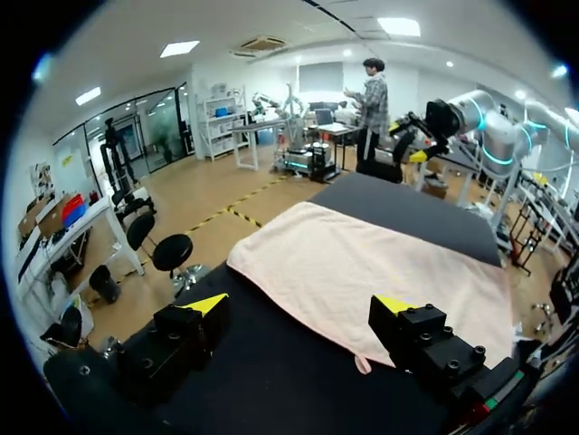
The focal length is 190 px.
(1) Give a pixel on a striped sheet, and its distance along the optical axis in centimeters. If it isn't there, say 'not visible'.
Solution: not visible
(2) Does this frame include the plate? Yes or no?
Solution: No
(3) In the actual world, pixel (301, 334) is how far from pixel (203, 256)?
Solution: 133.5 centimetres
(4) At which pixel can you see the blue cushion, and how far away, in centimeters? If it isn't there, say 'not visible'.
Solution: not visible
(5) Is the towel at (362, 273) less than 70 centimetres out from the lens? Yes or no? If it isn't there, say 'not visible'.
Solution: Yes
